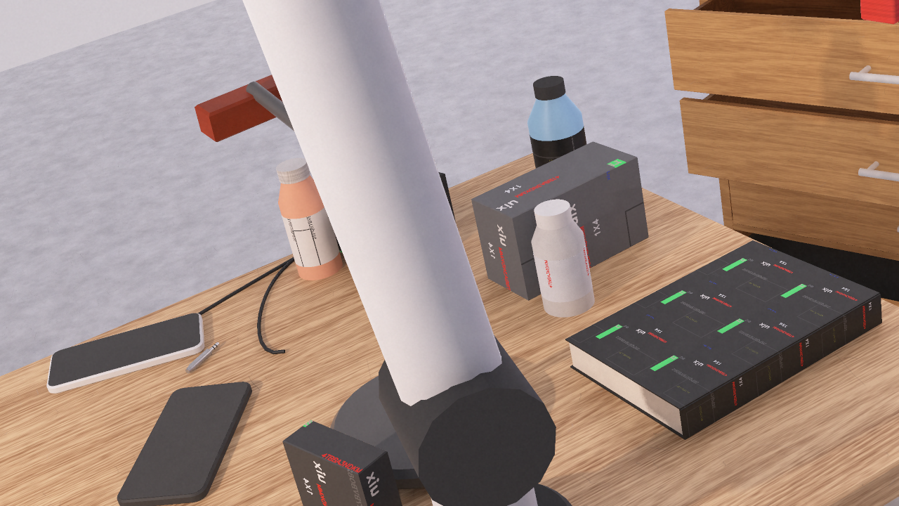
- direct distance the book at (723, 336)–the plug at (201, 358) (cm): 46.1
- the plug at (201, 358) camera depth (cm): 111.4
- depth to the bottle at (561, 261) (cm): 103.7
- distance from the bottle at (561, 261) to the point at (134, 494) (cm): 38.6
- the book at (723, 336) camera depth (cm): 94.2
- the point at (310, 223) observed depth (cm): 118.8
